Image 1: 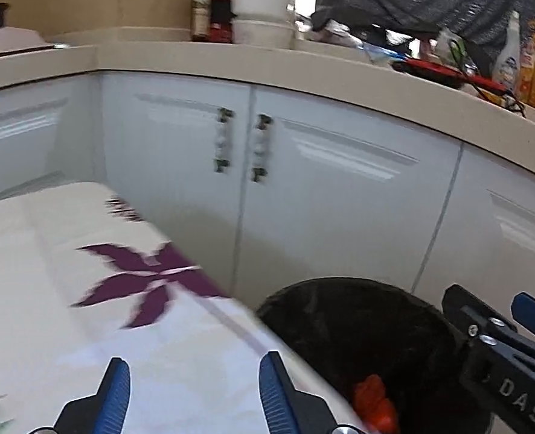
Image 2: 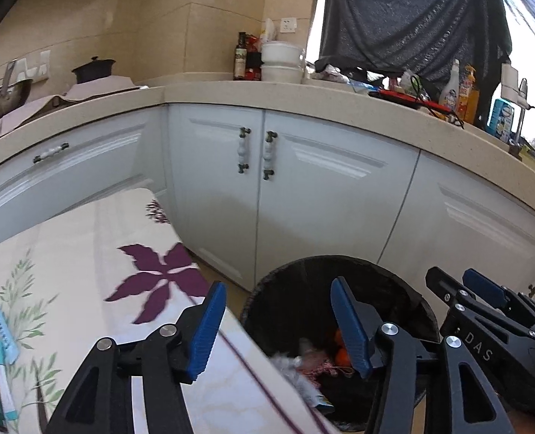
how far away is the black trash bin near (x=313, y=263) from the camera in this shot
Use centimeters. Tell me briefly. In camera coordinates, the black trash bin near (x=313, y=263) has a depth of 35.0 centimeters.
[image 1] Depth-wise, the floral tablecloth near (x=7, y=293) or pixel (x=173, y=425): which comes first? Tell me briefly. Between the floral tablecloth near (x=7, y=293) and pixel (x=173, y=425), the lens is nearest to pixel (x=173, y=425).
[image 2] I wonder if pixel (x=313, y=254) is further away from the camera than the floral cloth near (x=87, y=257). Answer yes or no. yes
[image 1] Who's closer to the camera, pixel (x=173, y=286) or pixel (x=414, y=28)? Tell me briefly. Between pixel (x=414, y=28) and pixel (x=173, y=286), the nearer to the camera turns out to be pixel (x=173, y=286).
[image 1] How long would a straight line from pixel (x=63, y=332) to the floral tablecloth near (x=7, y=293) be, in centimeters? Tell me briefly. A straight line from pixel (x=63, y=332) to the floral tablecloth near (x=7, y=293) would be 7.1 centimeters long.
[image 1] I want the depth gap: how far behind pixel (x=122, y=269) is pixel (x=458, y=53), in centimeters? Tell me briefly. Seen from the camera, pixel (x=458, y=53) lies further off than pixel (x=122, y=269) by about 54.8 centimeters.
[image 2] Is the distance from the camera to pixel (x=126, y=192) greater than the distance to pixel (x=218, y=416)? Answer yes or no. yes
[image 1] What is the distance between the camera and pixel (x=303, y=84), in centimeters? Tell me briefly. Pixel (x=303, y=84) is at a depth of 52.6 centimeters.
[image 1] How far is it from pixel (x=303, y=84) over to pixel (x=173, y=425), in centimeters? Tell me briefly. The actual distance between pixel (x=303, y=84) and pixel (x=173, y=425) is close to 48.4 centimeters.
